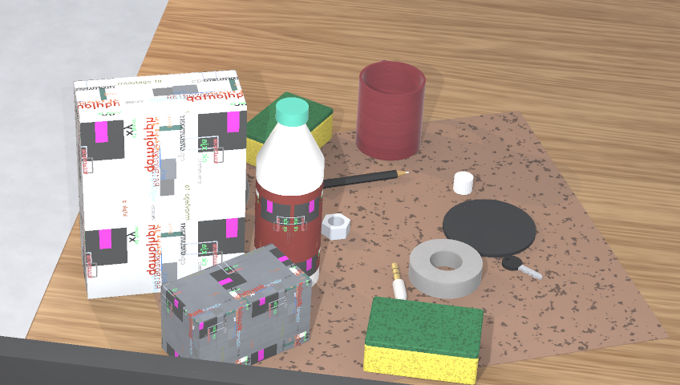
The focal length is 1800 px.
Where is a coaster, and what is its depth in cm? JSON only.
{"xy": [490, 227], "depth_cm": 182.8}
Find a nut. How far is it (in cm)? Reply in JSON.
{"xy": [335, 226], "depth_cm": 180.1}
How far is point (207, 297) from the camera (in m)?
1.60
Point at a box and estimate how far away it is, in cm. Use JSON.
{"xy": [237, 310], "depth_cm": 159.3}
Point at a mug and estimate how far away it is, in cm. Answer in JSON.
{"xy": [390, 110], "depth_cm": 188.9}
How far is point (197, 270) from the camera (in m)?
1.72
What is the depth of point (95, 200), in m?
1.65
